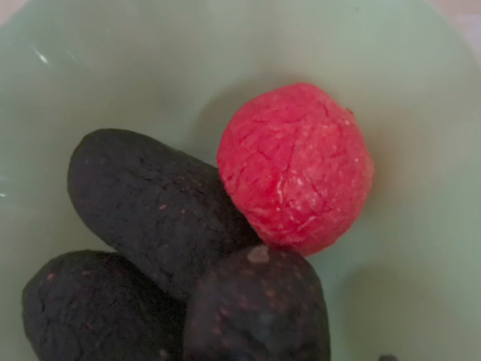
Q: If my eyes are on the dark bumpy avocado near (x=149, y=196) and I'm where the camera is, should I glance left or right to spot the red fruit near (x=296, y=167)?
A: Right.
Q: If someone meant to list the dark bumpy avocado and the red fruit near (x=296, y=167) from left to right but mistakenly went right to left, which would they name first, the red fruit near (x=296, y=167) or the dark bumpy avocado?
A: The red fruit.
